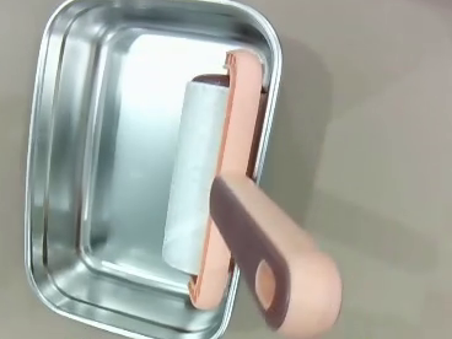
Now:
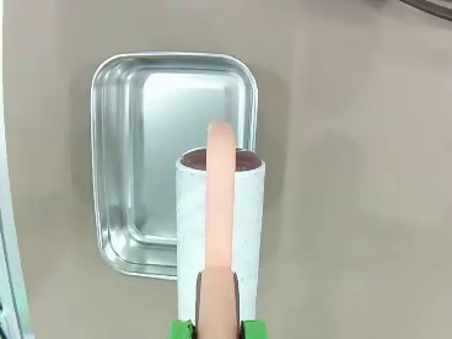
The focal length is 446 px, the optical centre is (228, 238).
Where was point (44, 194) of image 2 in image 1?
out of view
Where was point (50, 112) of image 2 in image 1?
[10, 77]
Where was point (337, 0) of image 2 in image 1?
out of view
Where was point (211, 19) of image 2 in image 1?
out of view
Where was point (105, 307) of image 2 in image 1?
out of view
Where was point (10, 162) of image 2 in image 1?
out of view
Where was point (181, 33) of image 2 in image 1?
out of view
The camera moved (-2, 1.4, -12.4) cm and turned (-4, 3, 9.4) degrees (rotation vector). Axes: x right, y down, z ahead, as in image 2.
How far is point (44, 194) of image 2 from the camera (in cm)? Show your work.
Same point in image 1: out of view, so can't triangulate
Depth ≈ 41.5 cm
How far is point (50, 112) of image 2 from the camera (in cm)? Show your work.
Same point in image 1: (10, 77)
Lens distortion: too large to triangulate
Depth ≈ 38.3 cm
